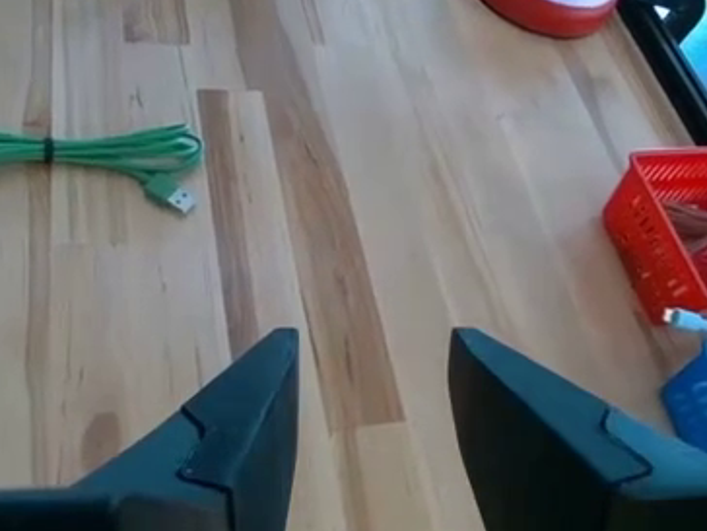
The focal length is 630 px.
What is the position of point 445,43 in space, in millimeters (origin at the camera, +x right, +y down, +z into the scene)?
(74, -179, 506)

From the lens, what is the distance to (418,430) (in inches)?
13.52

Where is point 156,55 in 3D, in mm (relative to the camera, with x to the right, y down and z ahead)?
(-133, -141, 412)

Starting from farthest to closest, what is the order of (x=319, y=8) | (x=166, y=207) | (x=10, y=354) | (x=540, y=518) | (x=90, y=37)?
(x=319, y=8) → (x=90, y=37) → (x=166, y=207) → (x=10, y=354) → (x=540, y=518)

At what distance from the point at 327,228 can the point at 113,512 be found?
1.163 feet

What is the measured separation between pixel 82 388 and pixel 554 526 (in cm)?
27.8

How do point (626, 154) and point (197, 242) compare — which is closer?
point (197, 242)

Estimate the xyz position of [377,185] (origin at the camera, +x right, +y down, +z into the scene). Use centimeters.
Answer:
(1.5, -5.3, 41.4)

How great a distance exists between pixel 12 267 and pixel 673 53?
562 millimetres

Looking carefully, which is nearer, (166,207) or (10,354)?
(10,354)

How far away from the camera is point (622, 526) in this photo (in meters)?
0.059

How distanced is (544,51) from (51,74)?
392mm

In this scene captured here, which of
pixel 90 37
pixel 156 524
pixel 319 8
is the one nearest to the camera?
pixel 156 524

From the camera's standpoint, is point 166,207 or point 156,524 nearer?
point 156,524

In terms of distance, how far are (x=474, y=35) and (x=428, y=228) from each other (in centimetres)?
20.6

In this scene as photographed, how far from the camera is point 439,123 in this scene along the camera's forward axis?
0.459 meters

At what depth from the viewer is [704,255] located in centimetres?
45.4

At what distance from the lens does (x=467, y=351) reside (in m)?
0.099

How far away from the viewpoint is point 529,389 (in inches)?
3.22

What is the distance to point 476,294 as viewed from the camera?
397mm

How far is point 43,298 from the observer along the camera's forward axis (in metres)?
0.315

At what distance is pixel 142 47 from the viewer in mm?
411

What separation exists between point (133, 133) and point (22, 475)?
20.1 centimetres
